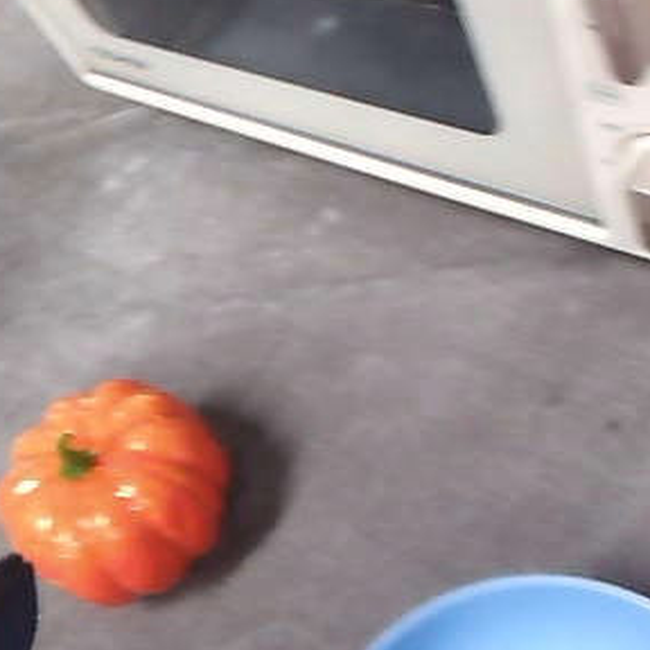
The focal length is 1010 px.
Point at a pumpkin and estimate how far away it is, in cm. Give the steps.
Position in the image: (111, 488)
Edges: (43, 419), (188, 564)
Apparent size = √((188 − 43)² + (564 − 419)²) = 205 px
Real size ≈ 7.8 cm
Distance = focal length × real size / apparent size = 1010 × 7.8 / 205 = 38.4 cm
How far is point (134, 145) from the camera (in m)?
0.536
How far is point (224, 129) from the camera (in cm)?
51.9
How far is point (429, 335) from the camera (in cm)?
41.1
